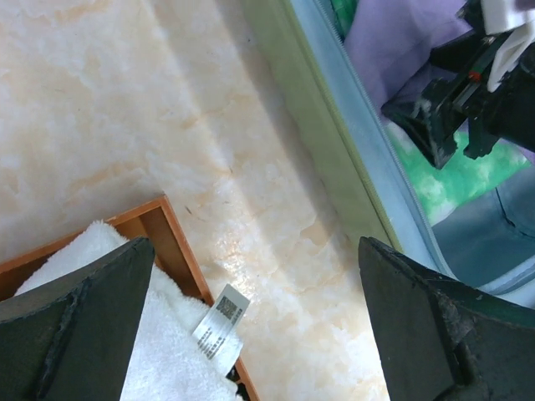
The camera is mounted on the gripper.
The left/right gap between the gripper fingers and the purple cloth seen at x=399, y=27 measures 11.7 cm to the right.
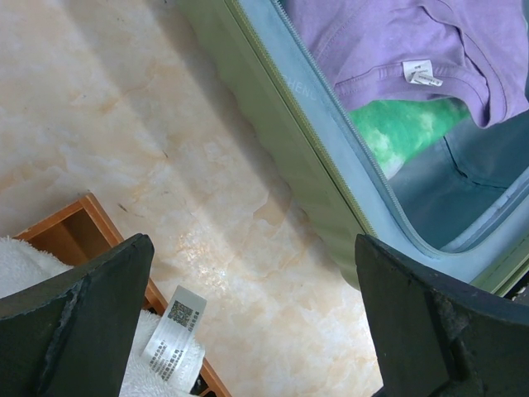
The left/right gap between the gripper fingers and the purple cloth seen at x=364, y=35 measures 8.7 cm to the right.
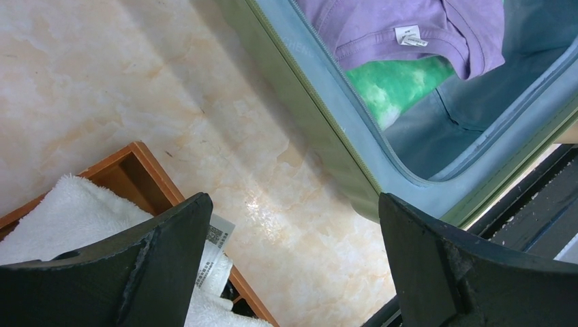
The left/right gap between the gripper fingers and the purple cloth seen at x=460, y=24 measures 18.3 cm to the right.
